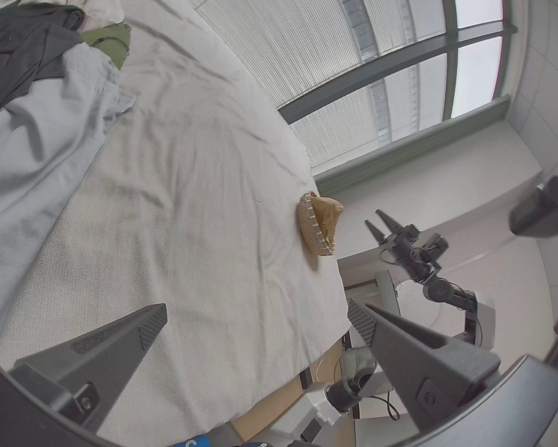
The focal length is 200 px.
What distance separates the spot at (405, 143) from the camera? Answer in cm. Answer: Depth: 167.3 cm.
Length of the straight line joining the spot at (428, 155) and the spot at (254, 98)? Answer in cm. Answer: approx 202.1 cm
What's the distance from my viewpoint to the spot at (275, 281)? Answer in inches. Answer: Maybe 18.4 in.
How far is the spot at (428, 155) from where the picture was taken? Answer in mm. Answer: Roughly 1805 mm.
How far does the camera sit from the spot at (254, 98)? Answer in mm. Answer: It's about 831 mm away.
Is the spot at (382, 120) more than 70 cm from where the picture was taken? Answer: Yes.
